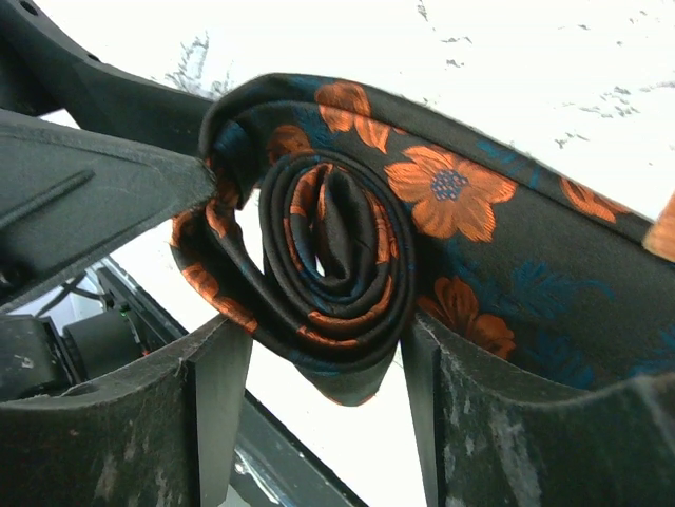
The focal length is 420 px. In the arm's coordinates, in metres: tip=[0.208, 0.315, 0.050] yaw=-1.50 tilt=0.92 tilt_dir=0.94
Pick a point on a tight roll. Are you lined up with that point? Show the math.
Tight roll: at (328, 265)
Where the gripper would land if it went straight down: (324, 310)
Gap right in the picture ~ 0.006 m
Gap up in the picture ~ 0.020 m
Picture right, in the arm's axes = (cos(yaw), sin(yaw)) = (cos(-1.50), sin(-1.50)) = (0.071, -0.997)
Picture up, in the arm's axes = (-sin(yaw), cos(yaw)) = (0.997, 0.071)
Move = gap right * picture right + gap up * picture up = 0.006 * (0.071, -0.997) + 0.020 * (0.997, 0.071) = (0.020, -0.005) m
Goal = tip + move = (0.208, 0.315) + (0.020, -0.005) = (0.228, 0.310) m
Distance to move = sqrt(0.020**2 + (-0.005)**2) = 0.021 m
Lined up (within 0.02 m)? 0.021 >= 0.02, so no
